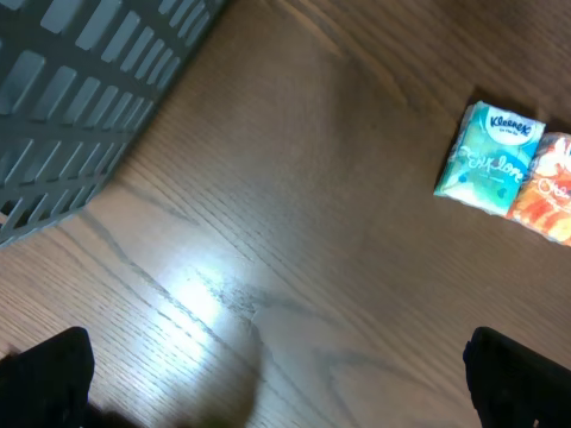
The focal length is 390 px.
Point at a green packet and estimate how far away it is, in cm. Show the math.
Location: (499, 138)
Opposite edges: (472, 205), (507, 110)
Apparent span = sqrt((507 - 472)^2 + (205 - 110)^2) = 101 px
True span ≈ 7.3 cm
Depth = focal length * true span / apparent span = 390 * 7.3 / 101 = 28.2 cm
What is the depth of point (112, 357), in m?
0.349
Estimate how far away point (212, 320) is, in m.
0.339
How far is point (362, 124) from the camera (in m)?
0.315
